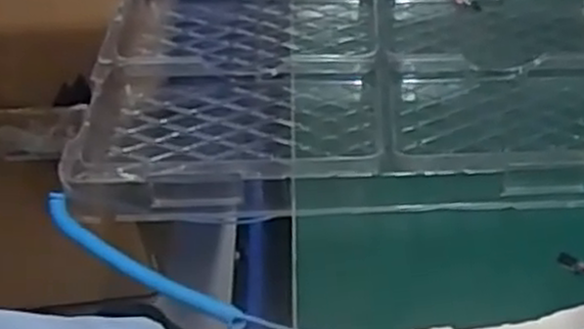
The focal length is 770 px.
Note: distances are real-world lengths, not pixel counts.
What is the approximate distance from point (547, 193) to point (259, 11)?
0.856 ft

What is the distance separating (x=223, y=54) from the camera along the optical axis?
0.56 m

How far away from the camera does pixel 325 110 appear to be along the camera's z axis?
51.4cm

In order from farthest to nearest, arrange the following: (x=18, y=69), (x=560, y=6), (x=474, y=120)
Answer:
(x=18, y=69) → (x=560, y=6) → (x=474, y=120)

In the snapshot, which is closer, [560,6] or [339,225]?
[339,225]

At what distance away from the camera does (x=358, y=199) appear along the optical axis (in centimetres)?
45.3

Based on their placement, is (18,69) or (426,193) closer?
(426,193)

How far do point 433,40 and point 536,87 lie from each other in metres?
0.09

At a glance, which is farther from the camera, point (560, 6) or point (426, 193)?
point (560, 6)

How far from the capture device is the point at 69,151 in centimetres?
47.6

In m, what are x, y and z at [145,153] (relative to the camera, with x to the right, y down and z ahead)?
(-0.086, -0.008, 0.493)

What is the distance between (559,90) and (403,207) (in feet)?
0.49

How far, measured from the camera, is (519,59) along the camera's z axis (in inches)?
20.62

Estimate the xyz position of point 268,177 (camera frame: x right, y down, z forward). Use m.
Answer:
(-0.012, 0.007, 0.457)

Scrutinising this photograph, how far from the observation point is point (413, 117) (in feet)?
1.65

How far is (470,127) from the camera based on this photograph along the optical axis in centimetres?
49.1

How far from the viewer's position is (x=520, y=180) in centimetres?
44.8

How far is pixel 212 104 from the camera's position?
518 millimetres

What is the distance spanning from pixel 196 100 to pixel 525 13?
0.836ft

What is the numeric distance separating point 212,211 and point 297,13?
190 mm

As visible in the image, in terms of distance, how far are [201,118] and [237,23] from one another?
105mm

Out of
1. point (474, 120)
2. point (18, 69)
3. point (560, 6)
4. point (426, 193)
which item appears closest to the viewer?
point (426, 193)

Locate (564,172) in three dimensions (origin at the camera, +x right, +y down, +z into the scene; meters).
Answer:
(0.162, 0.006, 0.442)
